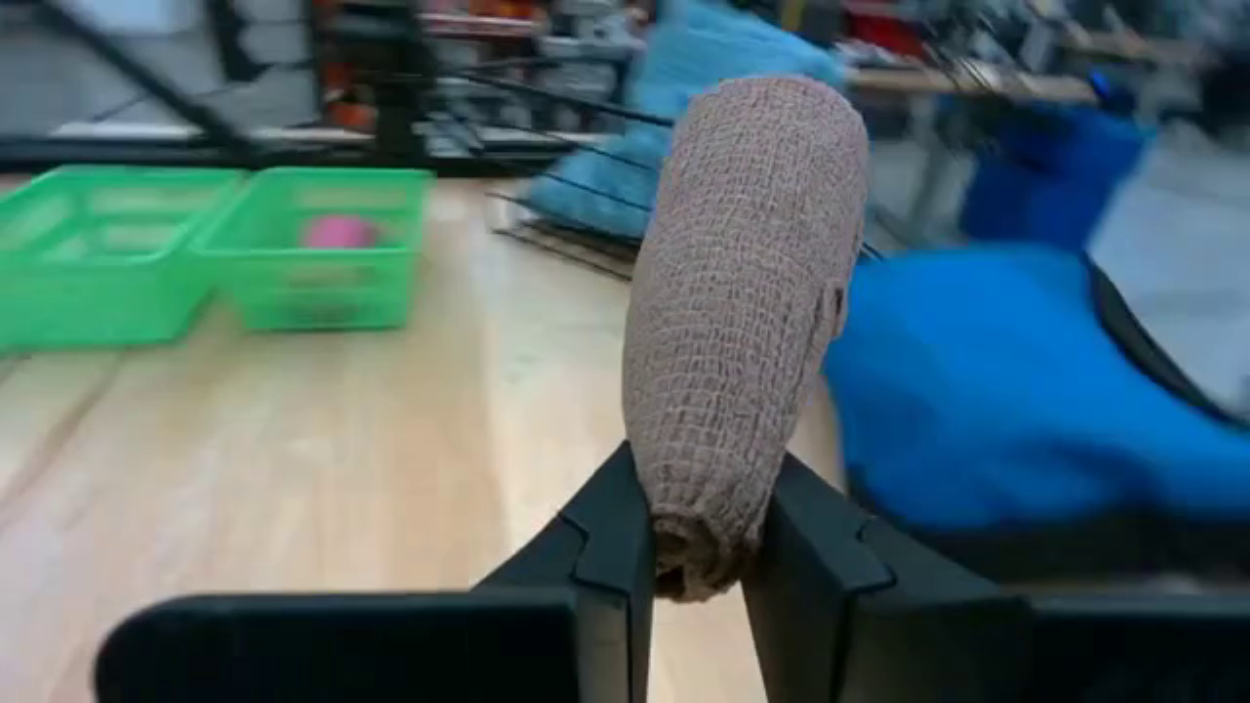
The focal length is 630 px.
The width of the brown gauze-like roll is 3.1 centimetres.
